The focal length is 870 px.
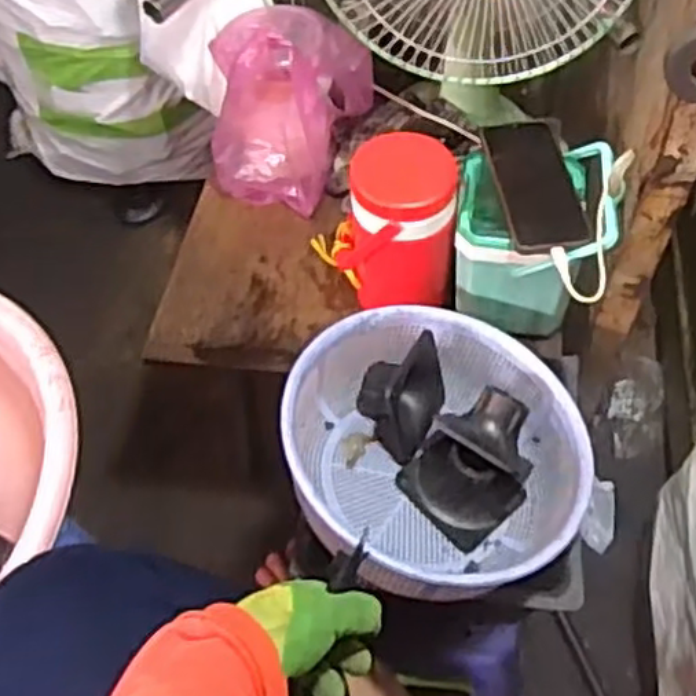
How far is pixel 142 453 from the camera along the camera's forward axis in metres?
1.446

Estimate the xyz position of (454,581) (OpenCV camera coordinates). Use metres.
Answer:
(0.083, 0.169, 0.702)

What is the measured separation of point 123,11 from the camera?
3.893 ft

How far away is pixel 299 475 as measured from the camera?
2.333 ft

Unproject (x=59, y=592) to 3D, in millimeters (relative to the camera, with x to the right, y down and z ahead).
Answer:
(-170, 140, 586)

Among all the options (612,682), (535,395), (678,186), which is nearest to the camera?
(678,186)

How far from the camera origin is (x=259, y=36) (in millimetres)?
868

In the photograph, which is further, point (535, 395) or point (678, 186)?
point (535, 395)

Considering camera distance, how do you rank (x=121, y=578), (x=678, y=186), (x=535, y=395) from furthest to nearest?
(x=535, y=395)
(x=678, y=186)
(x=121, y=578)

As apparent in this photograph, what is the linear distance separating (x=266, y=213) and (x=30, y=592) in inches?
22.38

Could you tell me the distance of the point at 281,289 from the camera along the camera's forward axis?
3.295 ft

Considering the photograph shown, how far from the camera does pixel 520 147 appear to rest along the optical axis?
3.761ft

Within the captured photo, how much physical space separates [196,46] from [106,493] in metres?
0.744

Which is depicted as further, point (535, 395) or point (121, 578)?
point (535, 395)

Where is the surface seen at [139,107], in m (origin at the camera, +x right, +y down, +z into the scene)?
(-0.323, -0.376, 1.351)

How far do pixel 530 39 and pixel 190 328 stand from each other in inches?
18.82

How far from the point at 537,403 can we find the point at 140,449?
0.790 m

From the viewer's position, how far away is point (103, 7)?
1.178 m

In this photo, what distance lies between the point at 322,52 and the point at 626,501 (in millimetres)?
787

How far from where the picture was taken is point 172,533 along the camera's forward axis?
4.670 feet

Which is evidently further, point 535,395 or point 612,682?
point 612,682

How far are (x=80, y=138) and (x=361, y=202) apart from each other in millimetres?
819

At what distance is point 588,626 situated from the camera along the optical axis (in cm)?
124.1
